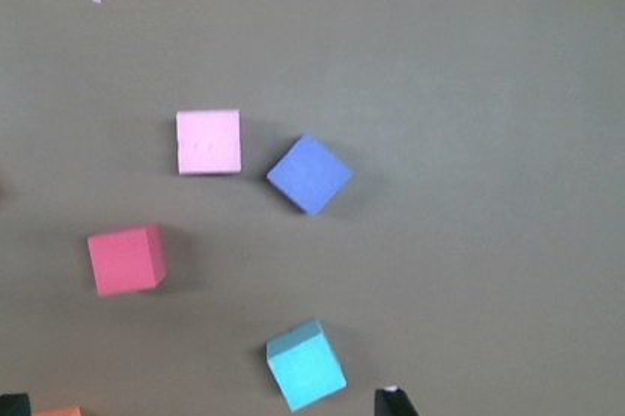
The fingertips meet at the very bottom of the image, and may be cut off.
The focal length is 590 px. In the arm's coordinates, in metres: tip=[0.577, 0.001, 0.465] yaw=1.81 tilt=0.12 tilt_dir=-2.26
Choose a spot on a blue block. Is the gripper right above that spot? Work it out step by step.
Blue block: pixel (301, 357)
Spot straight below the gripper: (260, 231)
Error right in the picture: about 0.041 m
Error up in the picture: about -0.119 m
Picture right, in the arm's axes = (cos(yaw), sin(yaw)) = (cos(1.81), sin(1.81)) = (-0.237, 0.972)
Picture up, in the arm's axes = (-sin(yaw), cos(yaw)) = (-0.972, -0.237)
Move = error right * picture right + error up * picture up = 0.041 * (-0.237, 0.972) + (-0.119) * (-0.972, -0.237) = (0.106, 0.068) m
Target = tip + move = (0.577, 0.001) + (0.106, 0.068) = (0.683, 0.069) m
Distance to move = sqrt(0.106^2 + 0.068^2) = 0.126 m
Lined up (within 0.02 m)? 0.126 >= 0.02, so no
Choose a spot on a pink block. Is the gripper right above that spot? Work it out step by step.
Pink block: pixel (207, 134)
Spot straight below the gripper: (260, 231)
Error right in the picture: about -0.048 m
Error up in the picture: about 0.101 m
Picture right, in the arm's axes = (cos(yaw), sin(yaw)) = (cos(1.81), sin(1.81)) = (-0.237, 0.972)
Picture up, in the arm's axes = (-sin(yaw), cos(yaw)) = (-0.972, -0.237)
Move = error right * picture right + error up * picture up = -0.048 * (-0.237, 0.972) + 0.101 * (-0.972, -0.237) = (-0.087, -0.071) m
Target = tip + move = (0.577, 0.001) + (-0.087, -0.071) = (0.490, -0.070) m
Distance to move = sqrt((-0.087)^2 + (-0.071)^2) = 0.112 m
Lined up (within 0.02 m)? 0.112 >= 0.02, so no
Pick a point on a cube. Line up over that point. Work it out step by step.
Cube: pixel (127, 255)
Spot straight below the gripper: (260, 231)
Error right in the picture: about -0.128 m
Error up in the picture: about -0.016 m
Picture right, in the arm's axes = (cos(yaw), sin(yaw)) = (cos(1.81), sin(1.81)) = (-0.237, 0.972)
Picture up, in the arm's axes = (-sin(yaw), cos(yaw)) = (-0.972, -0.237)
Move = error right * picture right + error up * picture up = -0.128 * (-0.237, 0.972) + (-0.016) * (-0.972, -0.237) = (0.046, -0.121) m
Target = tip + move = (0.577, 0.001) + (0.046, -0.121) = (0.623, -0.120) m
Distance to move = sqrt(0.046^2 + (-0.121)^2) = 0.129 m
Lined up already (within 0.02 m)? 0.129 >= 0.02, so no
